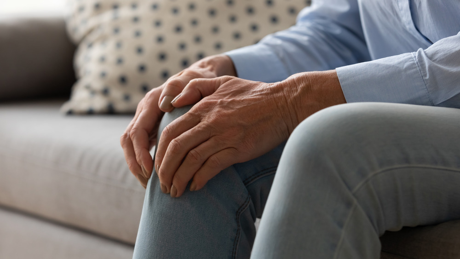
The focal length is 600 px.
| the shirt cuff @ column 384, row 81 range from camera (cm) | 59.7 |
